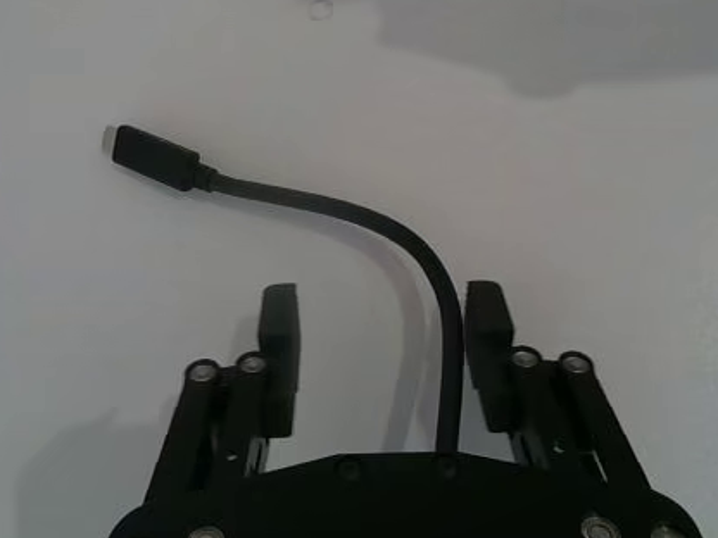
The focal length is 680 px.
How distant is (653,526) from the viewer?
4.06 inches

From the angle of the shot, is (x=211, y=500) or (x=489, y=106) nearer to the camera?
(x=211, y=500)

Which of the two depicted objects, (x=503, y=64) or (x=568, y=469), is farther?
(x=503, y=64)

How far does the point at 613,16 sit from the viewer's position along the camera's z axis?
178mm

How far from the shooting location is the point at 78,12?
0.698 feet

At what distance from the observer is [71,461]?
19.6 centimetres

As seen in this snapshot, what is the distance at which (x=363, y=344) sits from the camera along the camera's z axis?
0.181 meters

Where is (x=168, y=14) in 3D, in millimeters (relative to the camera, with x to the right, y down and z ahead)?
(-59, -78, 206)

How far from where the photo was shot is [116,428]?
193 millimetres

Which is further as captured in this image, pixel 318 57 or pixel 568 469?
pixel 318 57

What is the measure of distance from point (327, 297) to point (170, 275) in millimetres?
47

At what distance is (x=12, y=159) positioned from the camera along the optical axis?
0.210 metres

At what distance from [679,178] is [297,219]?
10.0 centimetres

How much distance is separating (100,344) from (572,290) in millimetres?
132

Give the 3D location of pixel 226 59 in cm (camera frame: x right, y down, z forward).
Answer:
(-3.9, -6.2, 20.0)

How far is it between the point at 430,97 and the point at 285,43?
0.152ft

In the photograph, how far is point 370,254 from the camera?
184 mm

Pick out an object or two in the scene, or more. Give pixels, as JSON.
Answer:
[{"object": "data cable", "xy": [378, 223]}]
